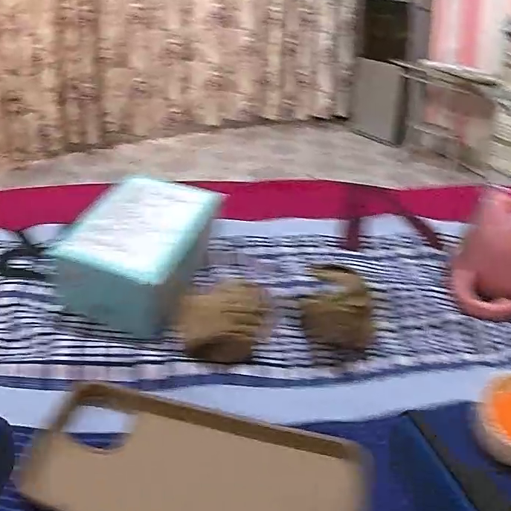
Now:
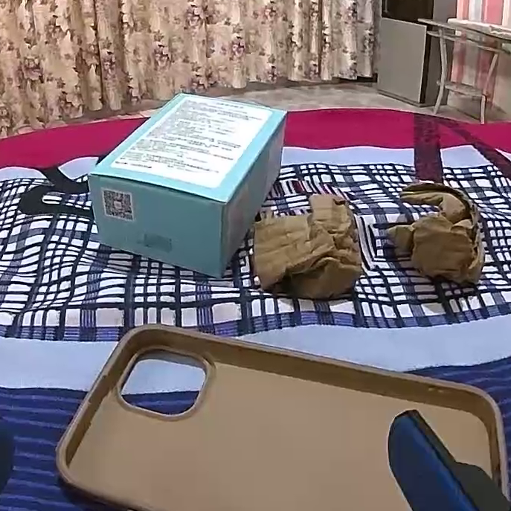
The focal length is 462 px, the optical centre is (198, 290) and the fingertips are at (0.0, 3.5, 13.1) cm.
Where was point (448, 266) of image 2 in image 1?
[337, 337]
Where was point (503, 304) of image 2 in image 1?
[394, 367]
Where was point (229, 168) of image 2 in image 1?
[162, 253]
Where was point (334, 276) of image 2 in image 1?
[236, 346]
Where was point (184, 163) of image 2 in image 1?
[125, 247]
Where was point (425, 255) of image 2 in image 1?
[321, 326]
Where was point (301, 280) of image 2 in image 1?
[211, 348]
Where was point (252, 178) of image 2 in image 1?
[180, 261]
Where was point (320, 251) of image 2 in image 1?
[225, 327]
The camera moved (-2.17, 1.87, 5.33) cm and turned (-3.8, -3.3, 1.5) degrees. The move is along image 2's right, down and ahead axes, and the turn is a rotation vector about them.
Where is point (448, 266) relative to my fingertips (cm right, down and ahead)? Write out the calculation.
Same point in image 1: (337, 337)
Lens distortion: too large to triangulate
Depth ~ 19.3 cm
Right of the camera ~ 11.7 cm
Down from the camera ~ -1.1 cm
From the fingertips = (right, down, depth) - fingertips = (11.7, -1.1, 19.3) - (0.0, 3.5, 13.1) = (11.7, -4.6, 6.2) cm
Would closing now pinch that exact spot? no
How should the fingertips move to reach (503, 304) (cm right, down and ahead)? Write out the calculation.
Same point in image 1: (394, 367)
Lens distortion: too large to triangulate
Depth ~ 19.6 cm
Right of the camera ~ 15.4 cm
Down from the camera ~ 0.7 cm
From the fingertips = (right, down, depth) - fingertips = (15.4, 0.7, 19.6) - (0.0, 3.5, 13.1) = (15.4, -2.8, 6.5) cm
Would closing now pinch that exact spot? no
